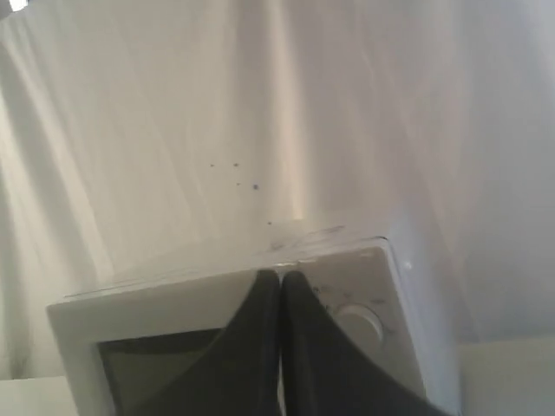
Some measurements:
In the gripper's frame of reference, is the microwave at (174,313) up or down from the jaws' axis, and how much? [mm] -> 214 mm down.
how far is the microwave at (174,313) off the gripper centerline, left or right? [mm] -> 106 mm left.
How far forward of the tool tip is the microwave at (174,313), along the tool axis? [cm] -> Roughly 28.7 cm.
